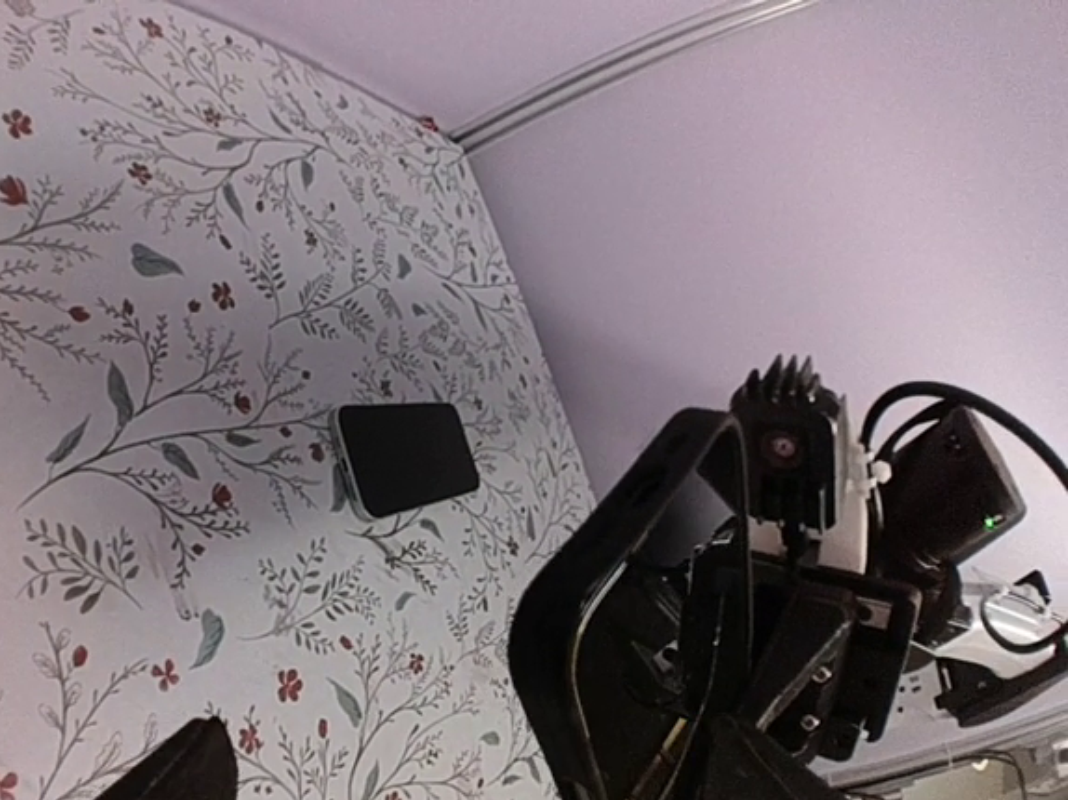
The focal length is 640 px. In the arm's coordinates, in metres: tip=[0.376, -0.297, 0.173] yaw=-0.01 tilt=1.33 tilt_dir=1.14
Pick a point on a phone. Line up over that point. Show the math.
Phone: at (404, 454)
Where the gripper would land: (45, 747)
Gap right in the image ~ 0.169 m
Gap up in the image ~ 0.221 m
Image right, in the arm's axes = (cos(yaw), sin(yaw)) = (cos(-0.01), sin(-0.01)) = (1.000, -0.010)
Image up, in the arm's axes = (-sin(yaw), cos(yaw)) = (0.010, 1.000)
Move = gap right * image right + gap up * image up = 0.169 * (1.000, -0.010) + 0.221 * (0.010, 1.000) = (0.171, 0.219) m
New position = tip + move = (0.376, -0.297) + (0.171, 0.219) = (0.547, -0.078) m
Distance to move = sqrt(0.171**2 + 0.219**2) = 0.278 m
Lined up to begin with (within 0.02 m)? 0.278 >= 0.02, so no
